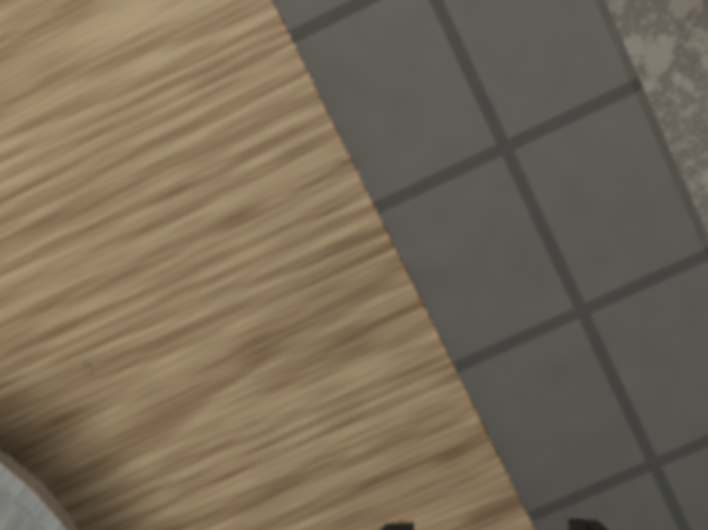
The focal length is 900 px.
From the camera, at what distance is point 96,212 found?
0.18 meters

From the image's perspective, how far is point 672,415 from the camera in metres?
0.17

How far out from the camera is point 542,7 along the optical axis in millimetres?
160

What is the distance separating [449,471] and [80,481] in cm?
7.4

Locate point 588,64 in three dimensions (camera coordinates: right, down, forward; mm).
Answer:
(43, -37, 161)

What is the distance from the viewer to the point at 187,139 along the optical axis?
17.5 centimetres

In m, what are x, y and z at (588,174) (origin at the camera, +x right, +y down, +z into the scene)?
(0.044, -0.017, 0.165)

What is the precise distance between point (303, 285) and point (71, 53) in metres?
0.06

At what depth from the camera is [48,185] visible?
0.596 ft

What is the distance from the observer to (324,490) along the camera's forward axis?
18.6 cm

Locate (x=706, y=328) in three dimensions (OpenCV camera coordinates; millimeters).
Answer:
(68, 12, 167)

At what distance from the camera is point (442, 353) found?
0.18 meters

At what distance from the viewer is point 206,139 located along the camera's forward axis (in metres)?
0.17

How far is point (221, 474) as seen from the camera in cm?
18.9
